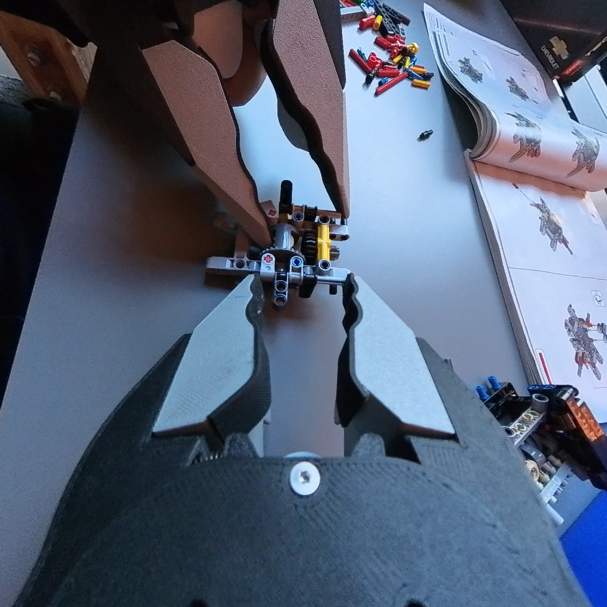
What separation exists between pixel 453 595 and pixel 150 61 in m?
0.17

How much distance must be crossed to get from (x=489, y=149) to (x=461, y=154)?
0.099 ft

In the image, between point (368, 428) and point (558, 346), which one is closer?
point (368, 428)

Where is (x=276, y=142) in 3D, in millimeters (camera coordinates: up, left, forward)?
(129, 22, 203)

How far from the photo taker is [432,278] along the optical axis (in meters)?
0.21

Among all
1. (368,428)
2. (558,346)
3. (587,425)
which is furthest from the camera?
(558,346)

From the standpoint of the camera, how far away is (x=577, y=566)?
149mm

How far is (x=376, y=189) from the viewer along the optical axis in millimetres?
220

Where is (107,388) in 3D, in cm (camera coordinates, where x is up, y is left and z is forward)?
(-4.1, 9.5, 12.4)

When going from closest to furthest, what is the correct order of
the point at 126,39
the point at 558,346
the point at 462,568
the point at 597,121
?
1. the point at 462,568
2. the point at 126,39
3. the point at 558,346
4. the point at 597,121

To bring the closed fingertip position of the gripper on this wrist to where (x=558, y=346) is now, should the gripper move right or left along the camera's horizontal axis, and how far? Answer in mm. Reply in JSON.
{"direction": "right", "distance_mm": 221}

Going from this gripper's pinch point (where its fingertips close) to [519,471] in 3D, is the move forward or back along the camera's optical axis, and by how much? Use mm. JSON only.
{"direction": "back", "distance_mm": 98}

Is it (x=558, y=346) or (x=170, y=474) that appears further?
(x=558, y=346)

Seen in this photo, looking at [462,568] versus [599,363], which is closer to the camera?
[462,568]

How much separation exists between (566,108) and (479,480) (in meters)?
0.60

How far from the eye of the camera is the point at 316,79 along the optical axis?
121 mm

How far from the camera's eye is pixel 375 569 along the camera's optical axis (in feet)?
0.13

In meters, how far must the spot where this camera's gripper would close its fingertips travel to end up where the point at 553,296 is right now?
0.25

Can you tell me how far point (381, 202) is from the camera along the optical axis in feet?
0.71

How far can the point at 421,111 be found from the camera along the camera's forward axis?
0.28 meters

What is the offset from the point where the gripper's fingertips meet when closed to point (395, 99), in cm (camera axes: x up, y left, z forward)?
(20.1, -9.7, 11.5)

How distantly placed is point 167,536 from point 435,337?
0.633 feet

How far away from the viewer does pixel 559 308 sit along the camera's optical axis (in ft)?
0.78

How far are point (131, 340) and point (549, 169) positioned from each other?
41.5cm

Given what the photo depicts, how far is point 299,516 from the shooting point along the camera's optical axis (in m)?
0.04

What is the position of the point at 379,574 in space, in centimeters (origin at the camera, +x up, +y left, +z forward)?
(-4.1, -1.2, 3.9)

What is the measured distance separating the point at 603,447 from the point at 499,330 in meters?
0.09
